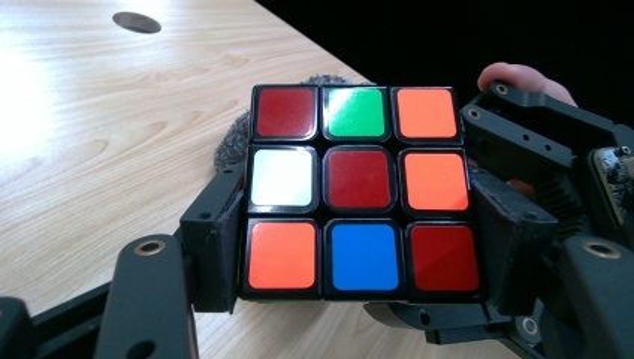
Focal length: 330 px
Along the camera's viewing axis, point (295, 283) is 0.082 meters out.
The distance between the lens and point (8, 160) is 0.201 meters.
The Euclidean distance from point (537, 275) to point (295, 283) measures 0.055 meters.
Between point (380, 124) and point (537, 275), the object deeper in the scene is point (380, 124).
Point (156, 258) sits 0.067 meters from the camera.
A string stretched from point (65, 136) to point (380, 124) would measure 0.238 meters.
